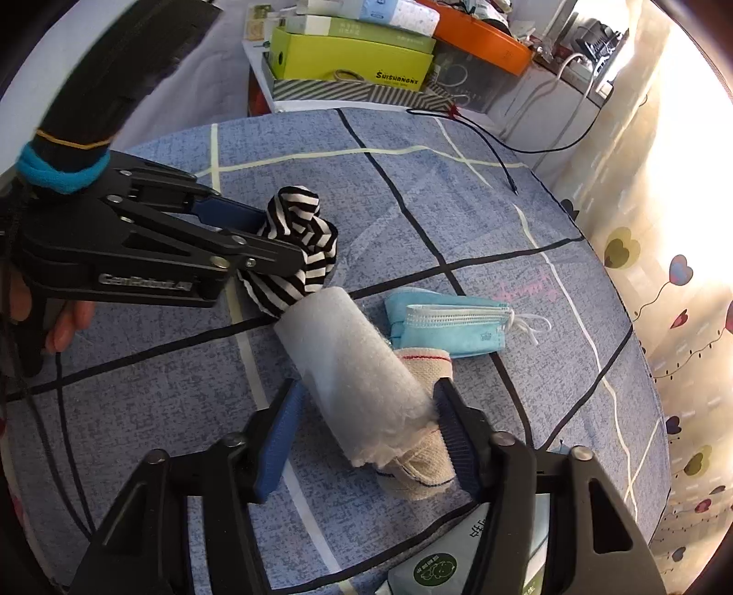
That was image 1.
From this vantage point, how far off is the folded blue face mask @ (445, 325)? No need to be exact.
6 inches

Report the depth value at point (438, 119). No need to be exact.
14 inches

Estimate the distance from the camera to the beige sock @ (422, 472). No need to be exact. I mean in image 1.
4 inches

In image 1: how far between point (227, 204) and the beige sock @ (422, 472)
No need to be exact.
7 inches

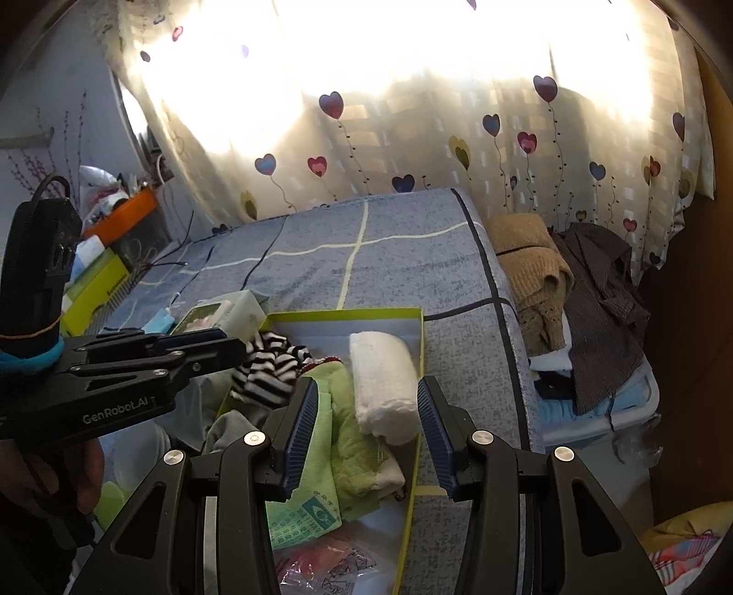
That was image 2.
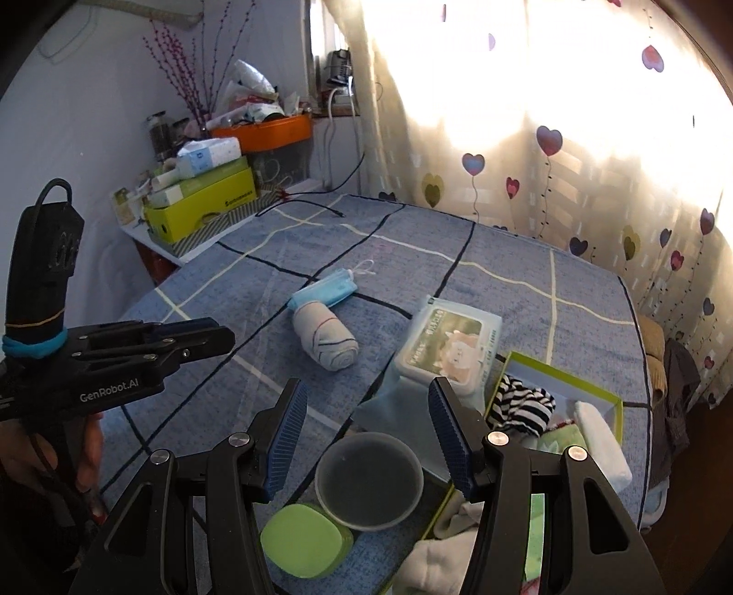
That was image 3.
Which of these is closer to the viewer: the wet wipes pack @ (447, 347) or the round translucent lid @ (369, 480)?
the round translucent lid

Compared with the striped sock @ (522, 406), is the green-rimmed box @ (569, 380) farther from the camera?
yes

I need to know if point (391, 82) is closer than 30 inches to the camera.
yes

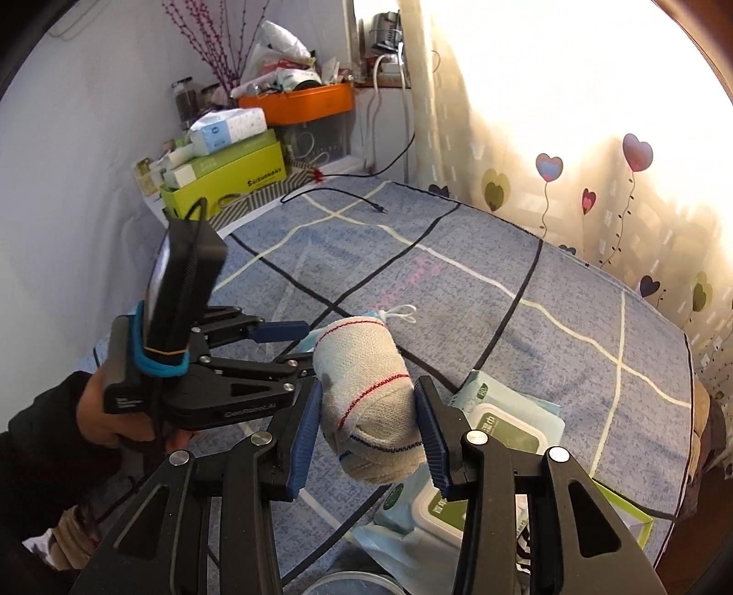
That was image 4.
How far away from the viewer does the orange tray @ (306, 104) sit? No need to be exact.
19 inches

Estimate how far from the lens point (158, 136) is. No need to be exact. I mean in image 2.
17 inches

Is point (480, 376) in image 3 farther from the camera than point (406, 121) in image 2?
no

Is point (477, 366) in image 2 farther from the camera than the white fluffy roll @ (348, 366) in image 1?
yes

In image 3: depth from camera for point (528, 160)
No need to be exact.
18 inches

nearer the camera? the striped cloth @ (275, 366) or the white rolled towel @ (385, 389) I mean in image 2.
the white rolled towel

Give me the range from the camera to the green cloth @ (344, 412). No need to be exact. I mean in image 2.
7 inches

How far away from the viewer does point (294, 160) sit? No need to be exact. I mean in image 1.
9 inches

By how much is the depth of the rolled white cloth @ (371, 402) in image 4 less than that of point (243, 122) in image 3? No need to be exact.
18 inches

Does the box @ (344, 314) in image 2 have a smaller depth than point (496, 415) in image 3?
no

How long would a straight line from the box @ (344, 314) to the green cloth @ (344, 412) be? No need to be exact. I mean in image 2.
4 inches

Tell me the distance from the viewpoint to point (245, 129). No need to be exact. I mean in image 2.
19 inches

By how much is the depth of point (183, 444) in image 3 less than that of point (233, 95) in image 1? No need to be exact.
19 inches

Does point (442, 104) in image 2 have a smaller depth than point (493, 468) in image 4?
no

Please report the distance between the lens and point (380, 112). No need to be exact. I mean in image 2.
17 inches

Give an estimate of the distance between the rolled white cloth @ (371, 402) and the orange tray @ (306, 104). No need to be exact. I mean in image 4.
24 inches

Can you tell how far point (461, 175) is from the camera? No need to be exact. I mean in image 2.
21 inches

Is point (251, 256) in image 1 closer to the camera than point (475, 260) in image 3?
yes

